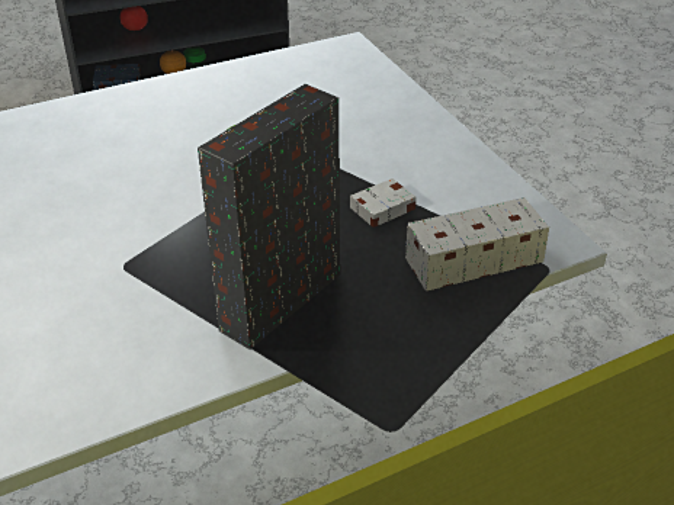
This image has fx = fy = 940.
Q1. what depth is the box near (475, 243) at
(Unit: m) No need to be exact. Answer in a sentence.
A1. It's about 1.3 meters away.

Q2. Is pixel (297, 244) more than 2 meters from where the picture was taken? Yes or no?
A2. No.

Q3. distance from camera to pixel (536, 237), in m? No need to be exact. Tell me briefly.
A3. 1.4 meters, roughly.

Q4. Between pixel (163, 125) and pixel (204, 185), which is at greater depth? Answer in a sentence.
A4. It would be pixel (163, 125).

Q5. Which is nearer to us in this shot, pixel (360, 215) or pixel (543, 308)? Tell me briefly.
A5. Closer: pixel (360, 215)

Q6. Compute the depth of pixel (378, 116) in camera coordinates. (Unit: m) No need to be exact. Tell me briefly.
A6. Somewhere near 1.7 meters.

